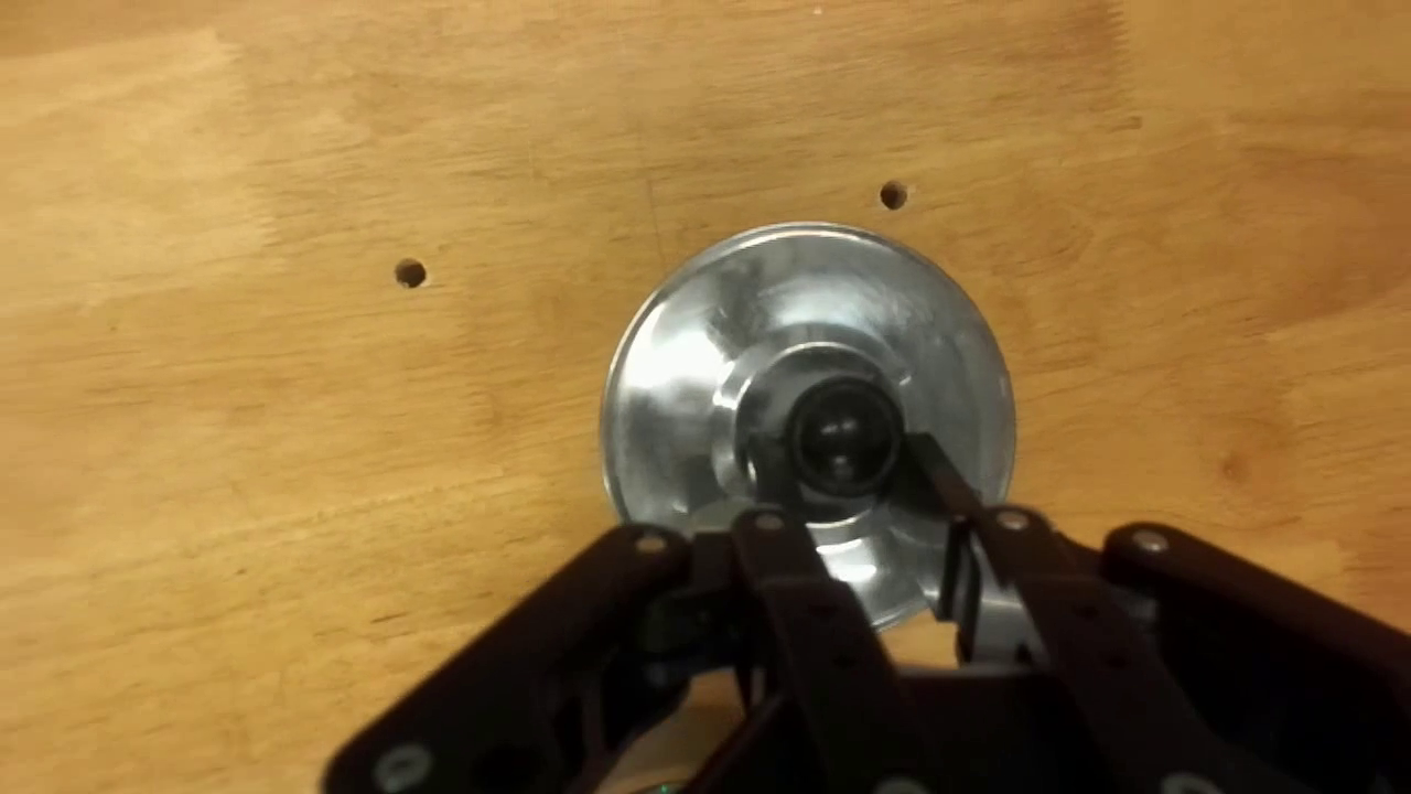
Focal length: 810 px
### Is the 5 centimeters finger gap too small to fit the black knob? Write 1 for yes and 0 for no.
0

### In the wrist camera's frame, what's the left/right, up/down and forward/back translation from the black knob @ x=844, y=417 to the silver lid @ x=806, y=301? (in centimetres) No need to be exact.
Left 1 centimeter, up 3 centimeters, forward 2 centimeters.

